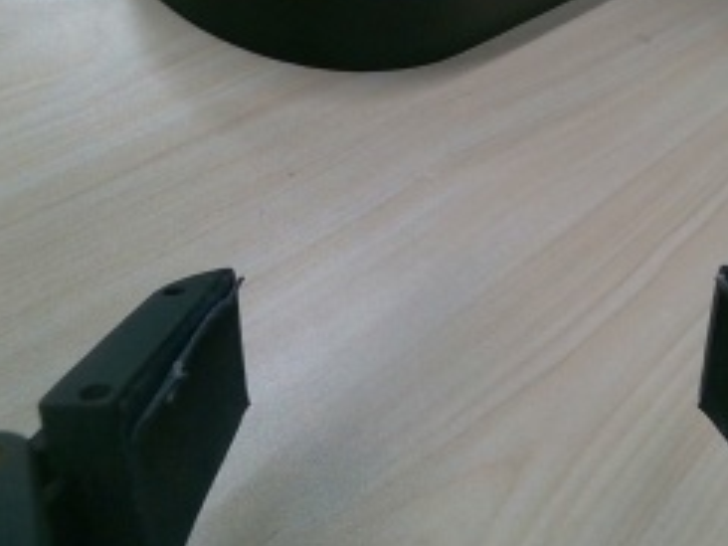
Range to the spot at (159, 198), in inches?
That's 6.8 in.

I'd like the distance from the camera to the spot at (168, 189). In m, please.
Around 0.174 m.

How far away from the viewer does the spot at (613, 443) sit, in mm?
Estimated at 157 mm.

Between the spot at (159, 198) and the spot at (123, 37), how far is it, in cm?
Close to 6.1 cm.

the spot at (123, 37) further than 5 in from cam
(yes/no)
yes

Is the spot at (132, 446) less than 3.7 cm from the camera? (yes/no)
no

